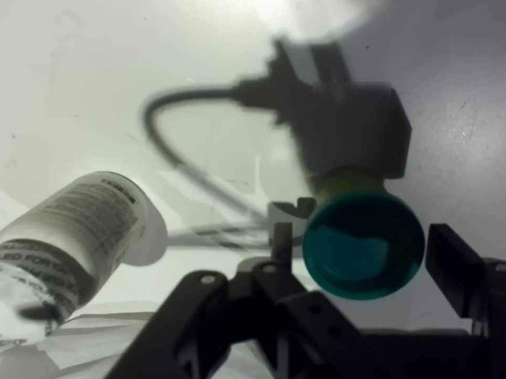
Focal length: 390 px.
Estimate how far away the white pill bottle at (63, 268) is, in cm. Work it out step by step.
Actual span ~ 4.5 cm
Edges: (20, 216), (90, 301)
Span in pixels = sqrt((90 - 20)**2 + (301 - 216)**2) = 110 px
Distance from the camera = focal length * actual span / span in pixels = 390 * 4.5 / 110 = 16.0 cm
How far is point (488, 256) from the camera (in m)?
0.220
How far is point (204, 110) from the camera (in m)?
0.195
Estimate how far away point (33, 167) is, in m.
0.212
